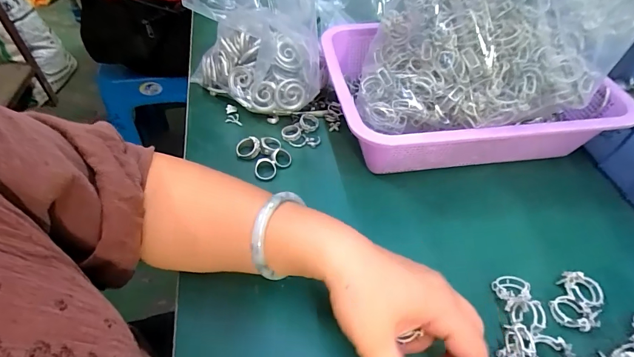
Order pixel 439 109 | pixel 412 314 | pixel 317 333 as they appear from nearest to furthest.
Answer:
pixel 412 314 < pixel 317 333 < pixel 439 109

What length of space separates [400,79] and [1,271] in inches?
13.52

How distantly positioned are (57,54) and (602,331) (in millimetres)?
1914

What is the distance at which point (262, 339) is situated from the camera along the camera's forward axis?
29.0 cm

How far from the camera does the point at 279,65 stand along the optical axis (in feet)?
1.409

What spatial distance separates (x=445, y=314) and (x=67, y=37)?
2.580 metres

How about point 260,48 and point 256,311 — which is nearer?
point 256,311

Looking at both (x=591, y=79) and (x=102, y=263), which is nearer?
(x=102, y=263)

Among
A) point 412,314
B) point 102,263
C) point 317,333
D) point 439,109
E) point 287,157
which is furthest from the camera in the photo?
point 287,157

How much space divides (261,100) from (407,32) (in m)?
0.182

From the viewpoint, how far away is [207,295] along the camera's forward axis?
30.4cm

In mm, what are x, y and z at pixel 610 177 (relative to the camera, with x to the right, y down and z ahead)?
(328, -1, 411)

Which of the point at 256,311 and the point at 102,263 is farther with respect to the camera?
the point at 256,311

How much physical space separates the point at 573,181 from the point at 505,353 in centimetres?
23.5

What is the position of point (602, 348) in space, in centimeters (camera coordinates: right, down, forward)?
(22.7, 13.5, 29.3)

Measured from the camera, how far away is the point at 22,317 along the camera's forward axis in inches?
6.43

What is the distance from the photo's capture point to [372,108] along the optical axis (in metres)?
0.370

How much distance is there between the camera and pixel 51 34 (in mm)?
1455

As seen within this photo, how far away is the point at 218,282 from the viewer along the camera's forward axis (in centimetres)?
31.3

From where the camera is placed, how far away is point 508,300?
30.2 cm

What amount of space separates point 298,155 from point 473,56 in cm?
20.6

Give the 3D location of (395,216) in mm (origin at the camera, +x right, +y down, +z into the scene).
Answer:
(80, 38, 372)

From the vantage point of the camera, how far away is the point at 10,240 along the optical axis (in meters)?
0.176
